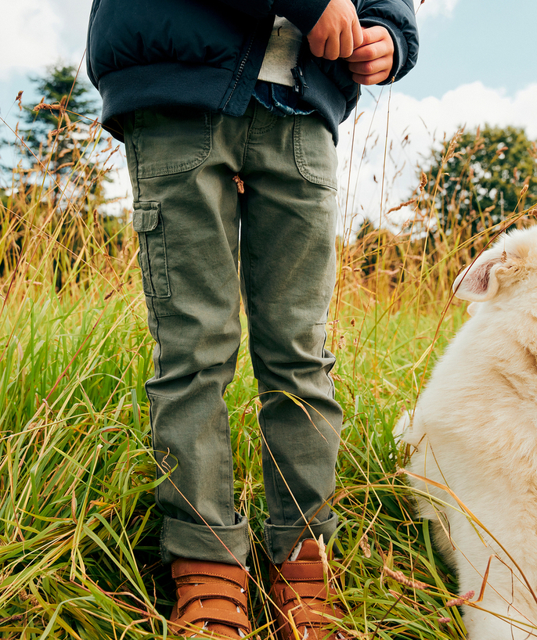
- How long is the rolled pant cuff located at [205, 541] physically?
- 5.1 inches.
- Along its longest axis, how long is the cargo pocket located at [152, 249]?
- 5.4 inches.
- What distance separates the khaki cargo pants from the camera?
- 31.4 inches.
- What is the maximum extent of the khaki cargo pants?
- 25.6 inches.
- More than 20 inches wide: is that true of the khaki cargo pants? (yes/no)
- No.
